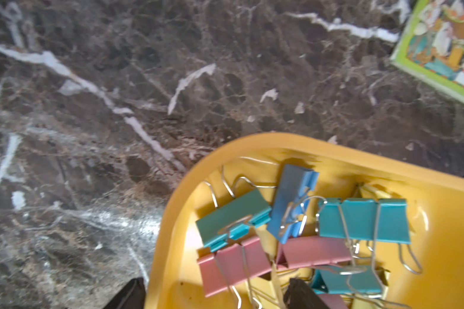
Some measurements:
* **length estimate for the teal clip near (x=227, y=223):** 0.05m
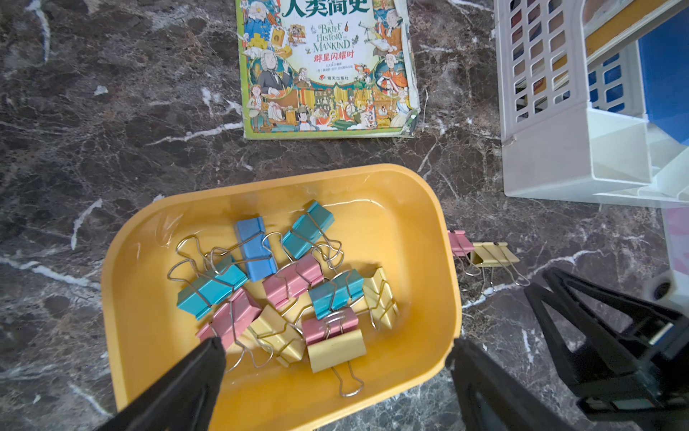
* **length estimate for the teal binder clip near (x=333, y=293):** 0.05m
